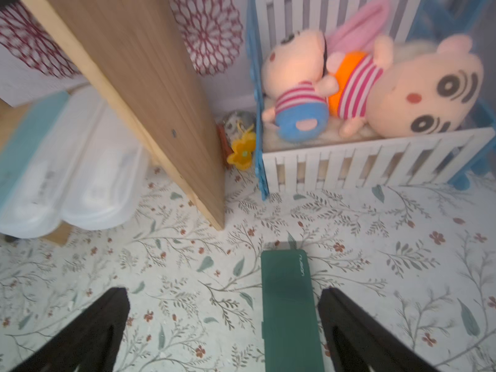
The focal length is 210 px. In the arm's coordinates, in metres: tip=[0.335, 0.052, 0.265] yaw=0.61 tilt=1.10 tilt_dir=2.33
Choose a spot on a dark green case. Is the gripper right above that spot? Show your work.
Dark green case: pixel (291, 328)
Going straight down, the gripper lands at: (275, 327)
Error right in the picture ~ 0.022 m
Error up in the picture ~ -0.002 m
Picture right, in the arm's axes = (cos(yaw), sin(yaw)) = (cos(0.61), sin(0.61)) = (0.820, 0.573)
Picture up, in the arm's axes = (-sin(yaw), cos(yaw)) = (-0.573, 0.820)
Move = error right * picture right + error up * picture up = 0.022 * (0.820, 0.573) + (-0.002) * (-0.573, 0.820) = (0.019, 0.011) m
Target = tip + move = (0.335, 0.052) + (0.019, 0.011) = (0.354, 0.063) m
Length of the move = sqrt(0.019**2 + 0.011**2) = 0.022 m
Lined up (within 0.02 m)? 0.022 >= 0.02, so no
